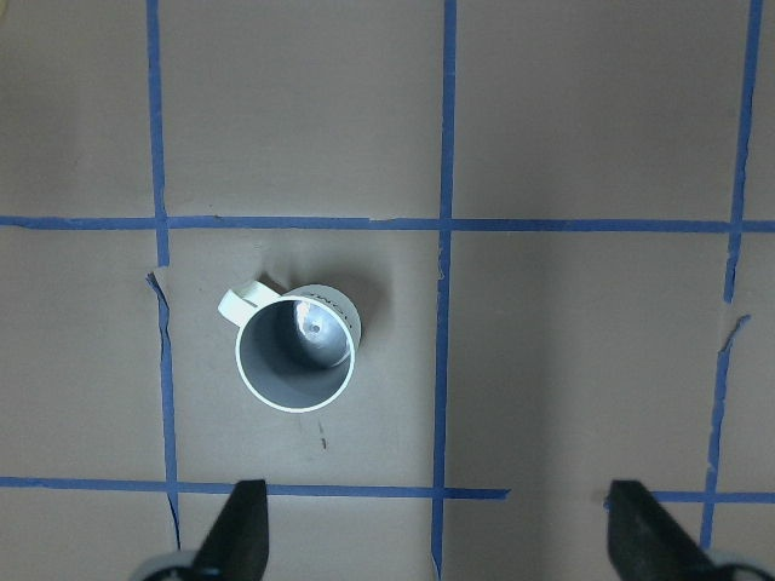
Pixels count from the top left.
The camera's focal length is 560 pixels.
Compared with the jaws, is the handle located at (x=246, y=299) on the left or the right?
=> left
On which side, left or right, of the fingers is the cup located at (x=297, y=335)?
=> left
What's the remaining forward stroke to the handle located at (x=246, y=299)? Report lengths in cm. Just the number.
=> 28.9
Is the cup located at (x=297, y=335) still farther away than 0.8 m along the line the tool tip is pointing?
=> no
